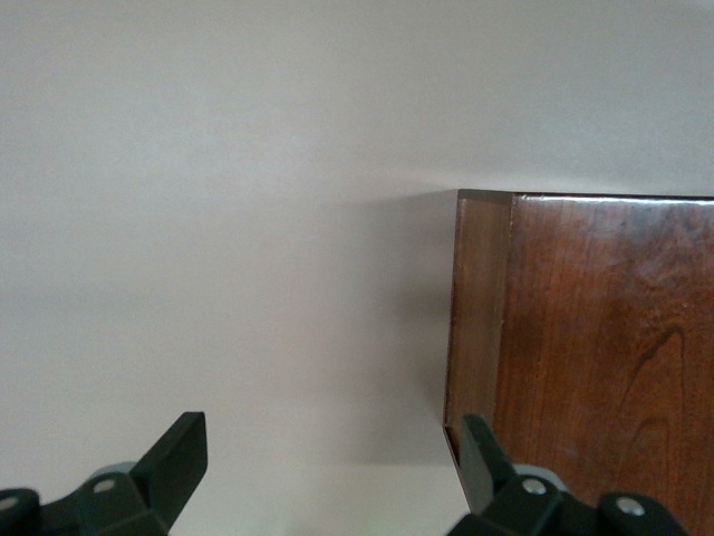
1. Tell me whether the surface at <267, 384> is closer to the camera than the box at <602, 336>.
No
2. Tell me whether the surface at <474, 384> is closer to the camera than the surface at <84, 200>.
Yes
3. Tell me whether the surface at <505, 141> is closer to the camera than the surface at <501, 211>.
No
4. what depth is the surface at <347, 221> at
57.5 centimetres
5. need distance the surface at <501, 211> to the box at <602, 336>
14.4 centimetres
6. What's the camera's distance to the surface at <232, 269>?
58.9 centimetres
